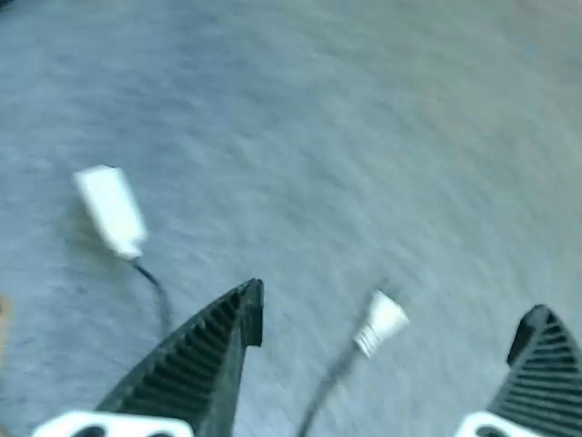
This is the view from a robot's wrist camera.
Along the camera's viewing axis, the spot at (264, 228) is 11.3 inches out.
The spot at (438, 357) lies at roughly 11.6 inches from the camera.
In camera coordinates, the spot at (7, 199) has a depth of 10.1 inches.
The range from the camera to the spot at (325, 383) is 11.1 inches.
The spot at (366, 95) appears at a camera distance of 12.2 inches.
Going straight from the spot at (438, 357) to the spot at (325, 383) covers 3.3 inches.
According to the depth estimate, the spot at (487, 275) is 12.3 inches from the camera.
